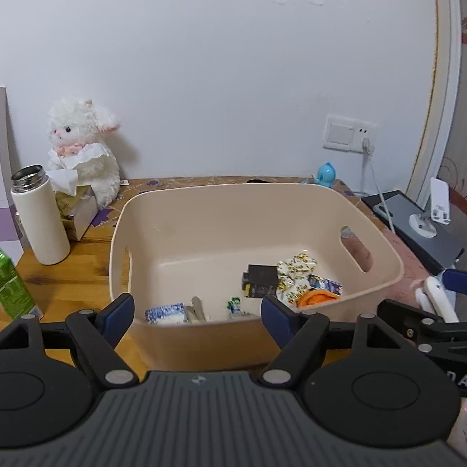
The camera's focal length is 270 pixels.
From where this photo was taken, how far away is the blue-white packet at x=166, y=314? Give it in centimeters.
About 30.5 cm
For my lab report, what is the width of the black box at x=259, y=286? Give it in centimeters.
About 4.6 cm
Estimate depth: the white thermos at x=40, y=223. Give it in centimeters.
About 33.9 cm
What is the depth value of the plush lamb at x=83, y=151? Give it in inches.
About 17.6 in
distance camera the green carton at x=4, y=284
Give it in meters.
About 0.240 m
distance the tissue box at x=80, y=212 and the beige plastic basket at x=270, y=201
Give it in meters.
About 0.312 m
